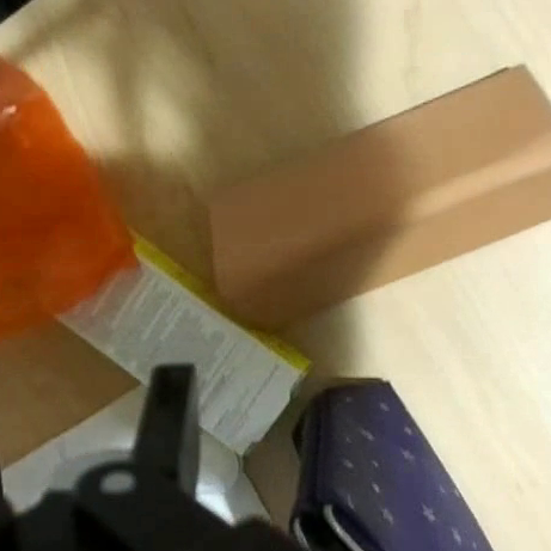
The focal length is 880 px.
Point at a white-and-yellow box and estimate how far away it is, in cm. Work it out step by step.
Location: (212, 347)
Edges: (108, 286), (281, 414)
Size in pixels = √((281 - 108)² + (414 - 286)²) = 215 px
Actual size ≈ 10.4 cm
Depth = focal length × actual size / size in pixels = 880 × 10.4 / 215 = 42.6 cm
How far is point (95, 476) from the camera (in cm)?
11.6
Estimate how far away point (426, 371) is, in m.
0.437
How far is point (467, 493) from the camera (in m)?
0.438
